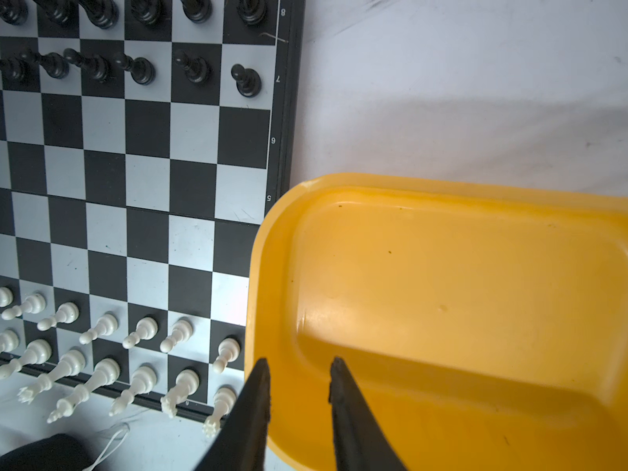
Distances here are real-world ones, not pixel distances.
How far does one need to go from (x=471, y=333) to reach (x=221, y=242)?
0.611ft

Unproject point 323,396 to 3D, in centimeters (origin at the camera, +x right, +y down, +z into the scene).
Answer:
(0.6, 11.0, 20.0)

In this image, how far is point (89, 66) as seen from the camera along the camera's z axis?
16.1 centimetres

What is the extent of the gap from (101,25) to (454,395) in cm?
34.6

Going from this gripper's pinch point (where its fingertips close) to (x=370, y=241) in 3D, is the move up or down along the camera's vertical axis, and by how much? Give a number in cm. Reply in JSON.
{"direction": "up", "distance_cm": 4.3}

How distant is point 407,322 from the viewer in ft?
0.65

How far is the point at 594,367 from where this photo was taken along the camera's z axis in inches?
7.54

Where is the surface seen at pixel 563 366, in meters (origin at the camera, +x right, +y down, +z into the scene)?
(0.168, 0.082, 0.193)

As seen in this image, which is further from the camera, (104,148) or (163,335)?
(163,335)

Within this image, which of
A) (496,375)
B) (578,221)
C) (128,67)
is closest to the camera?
(128,67)

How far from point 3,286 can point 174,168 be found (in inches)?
7.75

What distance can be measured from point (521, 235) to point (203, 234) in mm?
213

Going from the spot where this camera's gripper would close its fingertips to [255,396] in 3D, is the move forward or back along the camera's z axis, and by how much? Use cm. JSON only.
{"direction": "back", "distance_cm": 2.2}

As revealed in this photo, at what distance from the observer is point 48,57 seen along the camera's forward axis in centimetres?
16.4

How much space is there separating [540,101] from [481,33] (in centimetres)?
5.3

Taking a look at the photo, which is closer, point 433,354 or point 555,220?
point 555,220

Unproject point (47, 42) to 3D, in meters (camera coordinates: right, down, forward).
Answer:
(-0.193, -0.130, 0.172)

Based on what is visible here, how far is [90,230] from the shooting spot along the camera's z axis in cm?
19.5

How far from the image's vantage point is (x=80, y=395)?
0.19 metres

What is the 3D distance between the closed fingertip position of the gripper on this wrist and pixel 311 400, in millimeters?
115

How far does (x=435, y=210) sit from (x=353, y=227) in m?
0.06

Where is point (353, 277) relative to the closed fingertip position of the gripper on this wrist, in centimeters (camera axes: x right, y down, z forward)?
(3.5, -1.8, 10.1)

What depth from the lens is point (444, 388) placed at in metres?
0.20

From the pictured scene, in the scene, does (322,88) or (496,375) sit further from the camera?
(496,375)

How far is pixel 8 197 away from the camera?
0.652ft

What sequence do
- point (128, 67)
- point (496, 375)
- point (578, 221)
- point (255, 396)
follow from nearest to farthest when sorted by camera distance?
point (255, 396)
point (128, 67)
point (578, 221)
point (496, 375)

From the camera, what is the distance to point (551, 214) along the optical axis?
0.571ft
